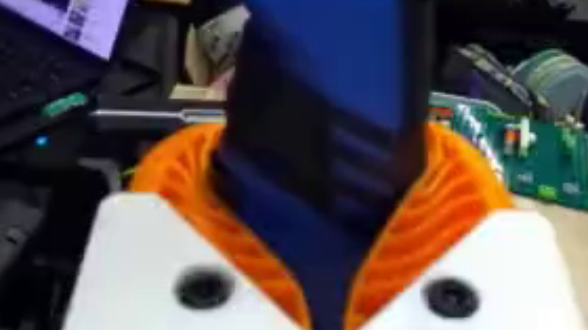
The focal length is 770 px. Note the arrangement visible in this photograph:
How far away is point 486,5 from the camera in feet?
8.280

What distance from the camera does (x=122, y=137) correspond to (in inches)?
11.13

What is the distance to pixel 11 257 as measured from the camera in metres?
0.369

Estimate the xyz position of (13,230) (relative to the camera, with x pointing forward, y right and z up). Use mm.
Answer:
(382, -136, -31)

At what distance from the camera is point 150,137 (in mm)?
283

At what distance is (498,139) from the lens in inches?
34.83

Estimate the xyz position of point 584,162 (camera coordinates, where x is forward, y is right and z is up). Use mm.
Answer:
(864, 327, 3)

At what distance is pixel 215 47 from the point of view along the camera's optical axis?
1.177 meters

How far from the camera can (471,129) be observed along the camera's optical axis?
2.958 feet

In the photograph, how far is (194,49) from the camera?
3.818 feet

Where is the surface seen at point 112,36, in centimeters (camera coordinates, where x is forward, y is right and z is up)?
(92.4, -22.0, 15.6)

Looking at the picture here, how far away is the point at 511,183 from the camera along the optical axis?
2.674ft
